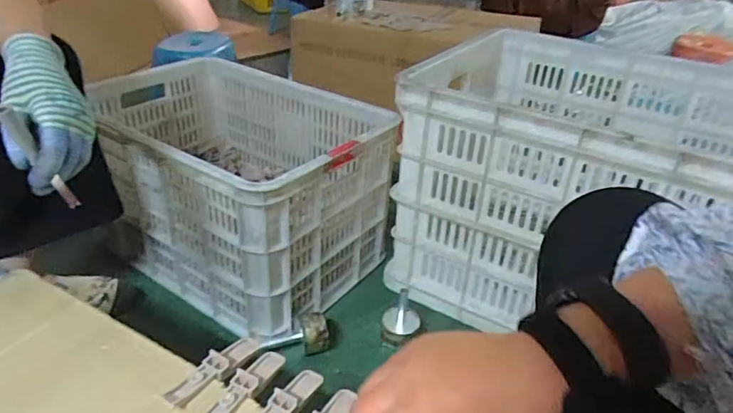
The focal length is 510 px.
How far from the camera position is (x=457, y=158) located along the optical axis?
78.4cm

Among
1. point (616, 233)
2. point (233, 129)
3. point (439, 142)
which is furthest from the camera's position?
point (233, 129)

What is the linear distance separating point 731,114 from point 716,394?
32.75 inches

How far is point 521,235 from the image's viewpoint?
0.773 m

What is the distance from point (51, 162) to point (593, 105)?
0.955 m

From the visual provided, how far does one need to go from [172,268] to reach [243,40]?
1.784 metres

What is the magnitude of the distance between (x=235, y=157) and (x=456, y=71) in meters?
0.575

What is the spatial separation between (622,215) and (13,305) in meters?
0.562

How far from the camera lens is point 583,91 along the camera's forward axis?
104.1cm

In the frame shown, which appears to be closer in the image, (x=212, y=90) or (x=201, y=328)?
(x=201, y=328)

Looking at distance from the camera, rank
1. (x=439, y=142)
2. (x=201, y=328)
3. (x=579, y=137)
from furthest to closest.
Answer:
(x=201, y=328) → (x=439, y=142) → (x=579, y=137)

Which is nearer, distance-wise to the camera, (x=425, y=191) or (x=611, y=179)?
(x=611, y=179)

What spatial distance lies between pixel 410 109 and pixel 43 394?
575 millimetres

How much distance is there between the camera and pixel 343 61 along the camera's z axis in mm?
1402

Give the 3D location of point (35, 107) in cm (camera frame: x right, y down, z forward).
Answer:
(-33.2, -9.9, 51.1)

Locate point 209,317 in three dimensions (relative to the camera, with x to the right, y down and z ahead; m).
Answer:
(-0.269, 0.191, 0.877)

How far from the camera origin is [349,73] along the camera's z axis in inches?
57.41

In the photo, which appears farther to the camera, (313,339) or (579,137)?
(313,339)

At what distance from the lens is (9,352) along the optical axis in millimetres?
444

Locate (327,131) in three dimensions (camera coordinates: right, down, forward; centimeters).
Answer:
(-7.7, -14.9, 101.7)

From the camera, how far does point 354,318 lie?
0.906 metres

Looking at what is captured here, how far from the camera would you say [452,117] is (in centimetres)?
74.4

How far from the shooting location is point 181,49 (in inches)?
63.97
